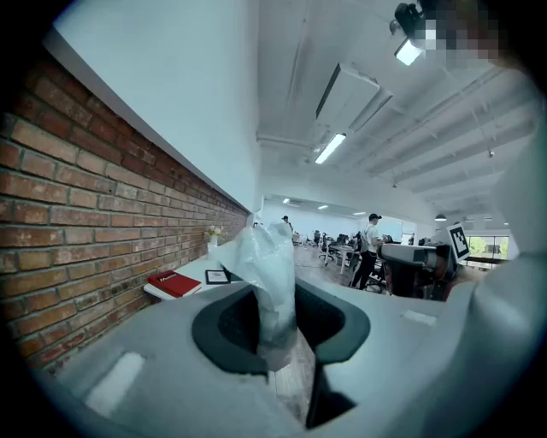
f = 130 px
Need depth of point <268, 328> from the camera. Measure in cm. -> 7.2cm
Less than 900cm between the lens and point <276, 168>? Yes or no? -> yes
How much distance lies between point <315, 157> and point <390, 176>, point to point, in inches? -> 116.2in
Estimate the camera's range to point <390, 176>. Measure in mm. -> 3434mm
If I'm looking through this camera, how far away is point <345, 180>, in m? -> 3.880m
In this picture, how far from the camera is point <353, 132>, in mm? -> 1673mm
